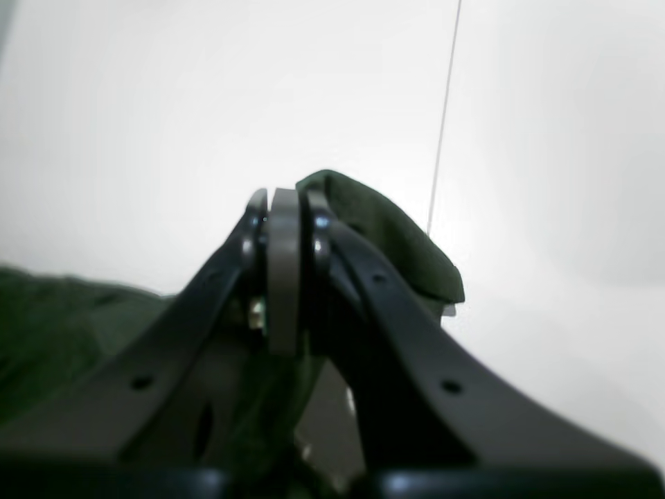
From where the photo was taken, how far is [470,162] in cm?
26.8

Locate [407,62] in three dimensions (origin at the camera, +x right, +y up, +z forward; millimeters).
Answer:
(55, 140, 290)

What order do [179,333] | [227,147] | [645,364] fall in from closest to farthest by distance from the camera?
[179,333] → [645,364] → [227,147]

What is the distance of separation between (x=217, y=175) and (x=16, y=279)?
0.214 meters

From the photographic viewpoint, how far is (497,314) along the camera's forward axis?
248mm

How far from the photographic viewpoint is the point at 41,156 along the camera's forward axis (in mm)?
345

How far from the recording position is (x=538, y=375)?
238mm

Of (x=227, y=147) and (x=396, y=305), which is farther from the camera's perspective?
(x=227, y=147)

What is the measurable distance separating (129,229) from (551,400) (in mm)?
327

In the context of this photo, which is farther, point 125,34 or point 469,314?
point 125,34

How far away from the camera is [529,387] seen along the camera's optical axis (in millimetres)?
238

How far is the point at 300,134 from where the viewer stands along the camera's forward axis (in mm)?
295

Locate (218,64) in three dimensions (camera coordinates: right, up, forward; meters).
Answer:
(-0.100, 0.161, 0.322)

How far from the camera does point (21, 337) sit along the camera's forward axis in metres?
0.303

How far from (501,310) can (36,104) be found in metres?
0.462

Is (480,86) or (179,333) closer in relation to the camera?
(179,333)

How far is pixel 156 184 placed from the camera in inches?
12.27

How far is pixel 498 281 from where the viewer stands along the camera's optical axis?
0.251 m

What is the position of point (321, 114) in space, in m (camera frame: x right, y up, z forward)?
(-0.009, 0.105, 0.295)

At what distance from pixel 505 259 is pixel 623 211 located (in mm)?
73

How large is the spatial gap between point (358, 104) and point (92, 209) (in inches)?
9.74

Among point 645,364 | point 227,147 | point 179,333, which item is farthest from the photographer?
point 227,147

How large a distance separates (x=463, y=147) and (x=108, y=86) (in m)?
0.324
